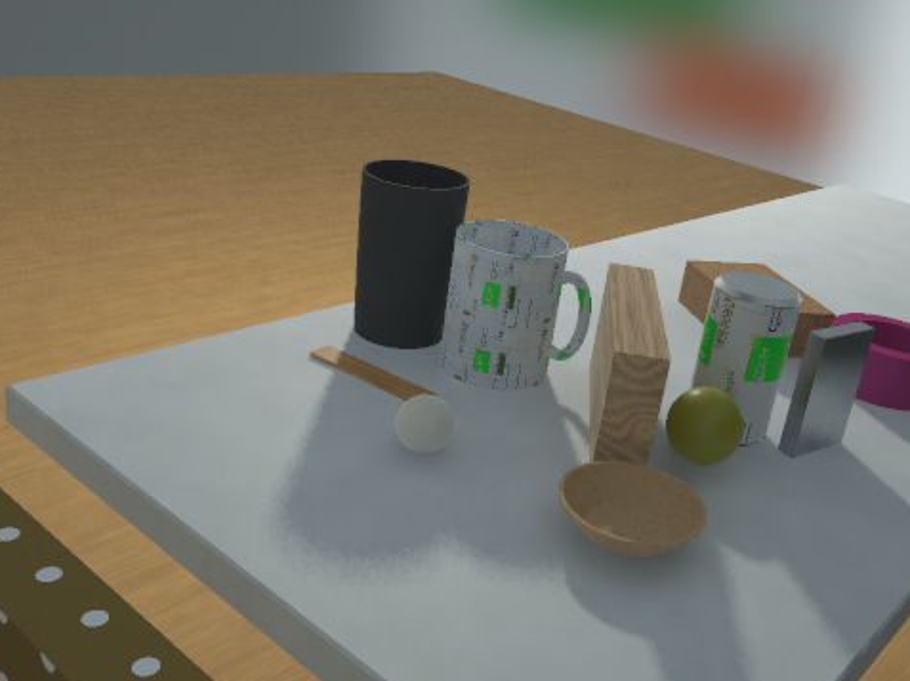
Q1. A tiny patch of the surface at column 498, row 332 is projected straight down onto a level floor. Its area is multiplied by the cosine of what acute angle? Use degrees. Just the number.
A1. 90

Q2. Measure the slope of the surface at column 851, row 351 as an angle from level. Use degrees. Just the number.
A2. 90

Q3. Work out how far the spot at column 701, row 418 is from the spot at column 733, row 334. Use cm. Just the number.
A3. 7.3

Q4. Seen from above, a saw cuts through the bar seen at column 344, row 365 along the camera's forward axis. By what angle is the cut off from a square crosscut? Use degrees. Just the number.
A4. 38

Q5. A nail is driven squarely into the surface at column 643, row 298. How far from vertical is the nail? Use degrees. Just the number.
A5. 0

